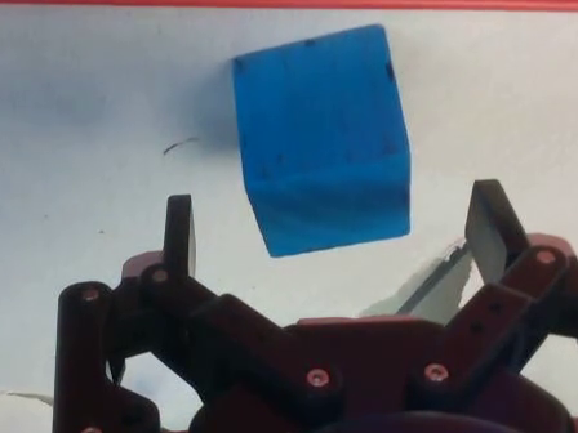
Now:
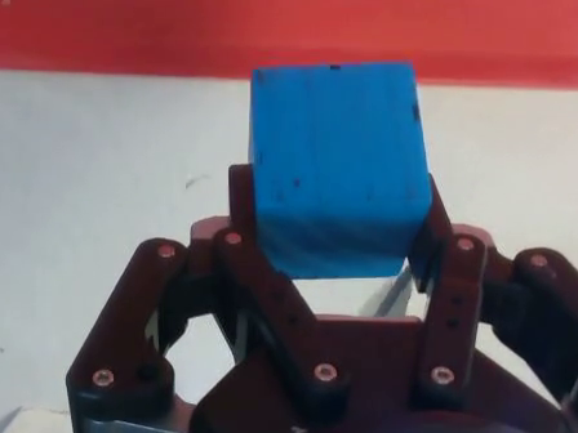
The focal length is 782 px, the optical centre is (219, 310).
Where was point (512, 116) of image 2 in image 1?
out of view
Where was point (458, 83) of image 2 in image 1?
out of view
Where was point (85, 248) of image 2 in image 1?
[32, 228]
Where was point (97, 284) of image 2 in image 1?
[53, 268]
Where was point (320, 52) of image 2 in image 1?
out of view
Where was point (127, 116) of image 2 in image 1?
[70, 59]
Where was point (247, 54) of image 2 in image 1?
out of view
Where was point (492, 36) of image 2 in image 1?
out of view
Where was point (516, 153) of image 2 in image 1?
out of view
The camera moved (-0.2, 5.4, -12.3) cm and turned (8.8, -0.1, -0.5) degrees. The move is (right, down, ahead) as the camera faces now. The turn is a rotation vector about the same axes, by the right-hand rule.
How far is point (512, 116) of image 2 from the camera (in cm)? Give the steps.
Same point in image 1: out of view, so can't triangulate
Depth by eye ≈ 40.3 cm
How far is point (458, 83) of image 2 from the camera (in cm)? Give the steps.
Same point in image 1: out of view, so can't triangulate
Depth by eye ≈ 36.2 cm
